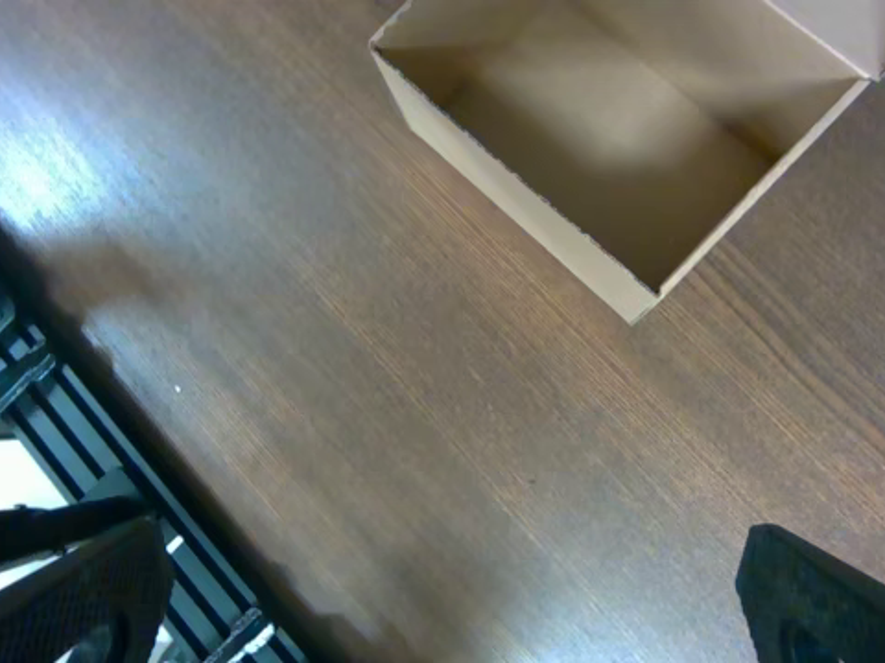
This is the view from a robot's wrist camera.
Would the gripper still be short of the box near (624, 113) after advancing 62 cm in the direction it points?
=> No
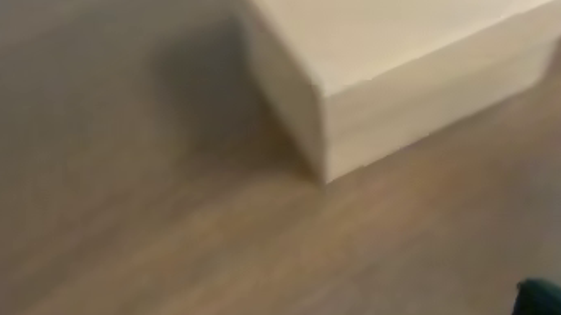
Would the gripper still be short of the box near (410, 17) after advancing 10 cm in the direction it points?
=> Yes
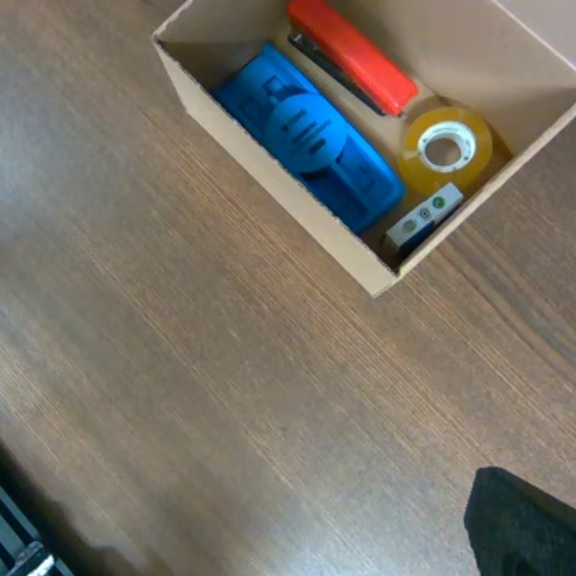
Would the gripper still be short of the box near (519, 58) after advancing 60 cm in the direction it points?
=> No
